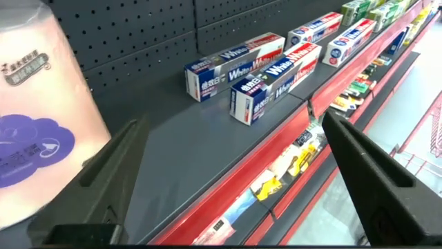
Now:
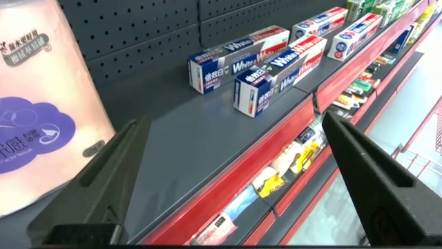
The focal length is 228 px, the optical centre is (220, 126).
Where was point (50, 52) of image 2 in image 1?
[50, 70]
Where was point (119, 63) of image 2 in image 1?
[116, 72]
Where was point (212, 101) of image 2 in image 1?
[209, 108]
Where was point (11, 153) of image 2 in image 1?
[12, 167]
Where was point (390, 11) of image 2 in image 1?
[384, 16]
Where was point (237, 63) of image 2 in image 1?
[233, 71]
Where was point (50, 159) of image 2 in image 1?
[50, 172]
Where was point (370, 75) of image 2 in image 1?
[366, 77]
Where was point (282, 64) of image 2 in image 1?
[277, 73]
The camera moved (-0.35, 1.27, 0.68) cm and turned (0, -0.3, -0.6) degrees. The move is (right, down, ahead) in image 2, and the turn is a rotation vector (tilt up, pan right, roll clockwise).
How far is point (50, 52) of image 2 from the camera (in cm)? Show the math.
Match in image 1: (50, 70)
Lens distortion: small
With the camera's turn undone = (50, 70) rotated by (0, 0.3, 0.6) degrees = (52, 68)
Disparity in y = 68 - 52 = 16 px
Pixels from centre = 68 - 126 = -58 px
Depth = (focal length * move down - pixels from centre * move ahead) / disparity = (228 * 1.27 - (-58) * 0.68) / 16 = (289.56 - (-39.44)) / 16 = 329 / 16 = 20.6 cm
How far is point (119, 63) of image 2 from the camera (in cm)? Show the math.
Match in image 1: (116, 72)
Lens distortion: small
With the camera's turn undone = (116, 72) rotated by (0, 0.3, 0.6) degrees = (118, 71)
Disparity in y = 71 - 63 = 8 px, too small to triangulate
Depth by eye ~ 45.2 cm
